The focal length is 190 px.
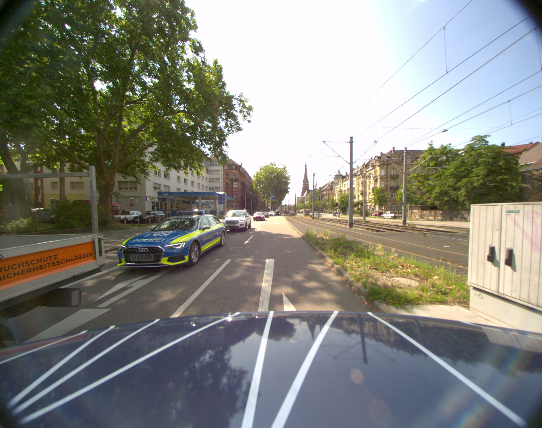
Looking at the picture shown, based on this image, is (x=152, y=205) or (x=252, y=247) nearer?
(x=252, y=247)

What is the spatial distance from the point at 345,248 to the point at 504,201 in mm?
31713

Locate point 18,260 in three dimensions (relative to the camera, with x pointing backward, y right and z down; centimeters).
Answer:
(-230, -306, 53)

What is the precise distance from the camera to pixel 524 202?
84.3ft

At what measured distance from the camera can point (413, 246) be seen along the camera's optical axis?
26.6ft

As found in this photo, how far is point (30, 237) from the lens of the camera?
922 centimetres

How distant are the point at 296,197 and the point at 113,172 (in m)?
49.6

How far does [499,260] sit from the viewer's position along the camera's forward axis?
217 centimetres

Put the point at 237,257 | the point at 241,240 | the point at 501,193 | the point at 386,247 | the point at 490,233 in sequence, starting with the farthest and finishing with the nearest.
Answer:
the point at 501,193 > the point at 241,240 > the point at 386,247 > the point at 237,257 > the point at 490,233

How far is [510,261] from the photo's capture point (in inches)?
81.5

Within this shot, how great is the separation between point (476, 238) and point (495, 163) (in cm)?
3638

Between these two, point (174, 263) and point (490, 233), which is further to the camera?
point (174, 263)

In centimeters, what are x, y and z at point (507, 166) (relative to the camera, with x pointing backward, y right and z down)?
(-2371, 2932, -621)

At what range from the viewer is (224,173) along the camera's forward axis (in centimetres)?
6483

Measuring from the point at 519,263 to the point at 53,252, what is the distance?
5242 millimetres

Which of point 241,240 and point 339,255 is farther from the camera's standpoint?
point 241,240

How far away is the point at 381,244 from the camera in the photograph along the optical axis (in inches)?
332

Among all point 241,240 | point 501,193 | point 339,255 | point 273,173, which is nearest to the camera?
point 339,255

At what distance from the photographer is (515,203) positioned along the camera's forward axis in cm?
2718

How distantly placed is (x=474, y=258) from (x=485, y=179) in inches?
1370

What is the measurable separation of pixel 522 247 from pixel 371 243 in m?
6.98

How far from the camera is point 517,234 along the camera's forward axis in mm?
2023

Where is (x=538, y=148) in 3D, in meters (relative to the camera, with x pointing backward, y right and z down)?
(-40.63, 56.89, -14.45)
